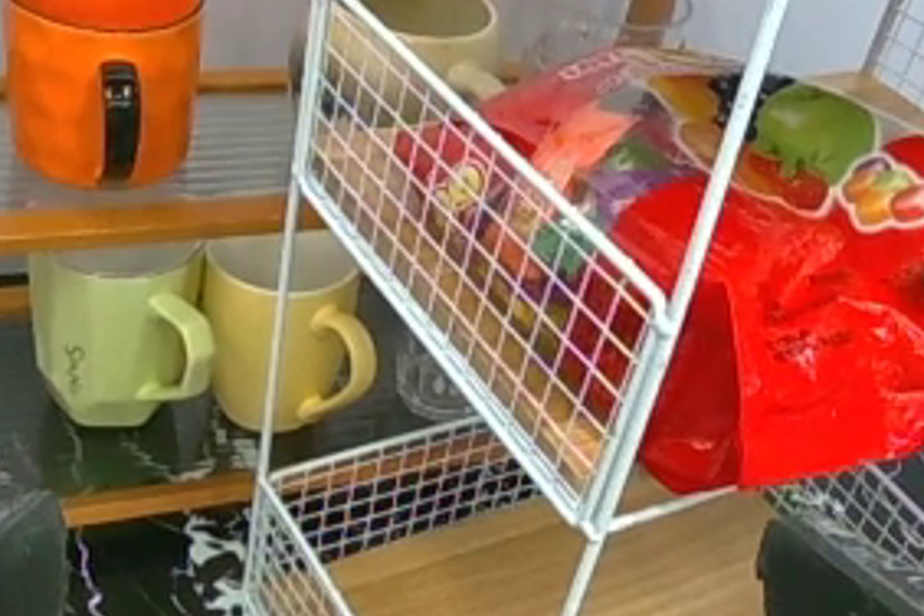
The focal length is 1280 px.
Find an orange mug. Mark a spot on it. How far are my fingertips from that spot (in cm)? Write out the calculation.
Where the fingertips would meet: pixel (424, 532), depth ≈ 14.9 cm
Orange mug: pixel (90, 99), depth ≈ 53.5 cm
Forward = object depth − fingertip depth = 53.5 − 14.9 = 38.6 cm
Right of the fingertips ≈ -14.5 cm
Down from the fingertips ≈ -13.1 cm
Total distance = √(forward² + right² + down²) = √(38.6² + (-14.5)² + (-13.1)²) = 43.3 cm
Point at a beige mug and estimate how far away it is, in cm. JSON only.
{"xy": [322, 335], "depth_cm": 63.4}
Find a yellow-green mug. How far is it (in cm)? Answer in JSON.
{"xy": [126, 345], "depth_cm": 61.4}
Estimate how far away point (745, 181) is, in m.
0.371
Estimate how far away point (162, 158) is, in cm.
57.7
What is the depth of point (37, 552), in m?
0.131
